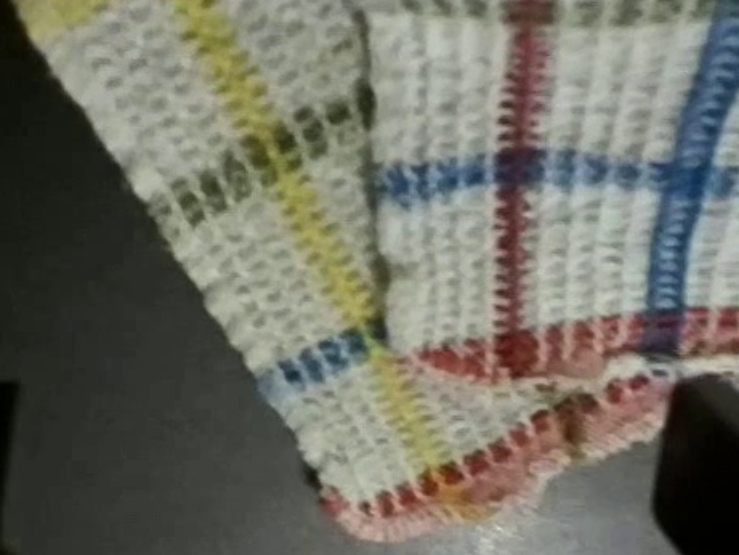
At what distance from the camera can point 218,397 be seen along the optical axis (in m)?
0.229

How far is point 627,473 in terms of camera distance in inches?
10.69

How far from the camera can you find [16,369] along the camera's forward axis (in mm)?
211

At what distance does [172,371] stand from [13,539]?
49 millimetres

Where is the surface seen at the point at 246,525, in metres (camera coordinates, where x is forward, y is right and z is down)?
(0.245, -0.026, 0.052)

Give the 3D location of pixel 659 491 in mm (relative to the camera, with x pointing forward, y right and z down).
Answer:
(173, 39, 30)

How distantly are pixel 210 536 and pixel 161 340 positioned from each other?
0.164ft

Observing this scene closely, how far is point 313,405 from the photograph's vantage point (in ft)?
0.745

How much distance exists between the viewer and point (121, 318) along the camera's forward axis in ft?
0.700

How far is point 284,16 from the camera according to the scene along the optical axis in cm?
19.7

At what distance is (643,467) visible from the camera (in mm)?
272

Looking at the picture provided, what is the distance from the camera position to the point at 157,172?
0.659ft

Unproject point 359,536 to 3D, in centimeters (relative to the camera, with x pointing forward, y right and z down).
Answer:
(25.6, -0.2, 5.6)

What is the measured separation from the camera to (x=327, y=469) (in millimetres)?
235
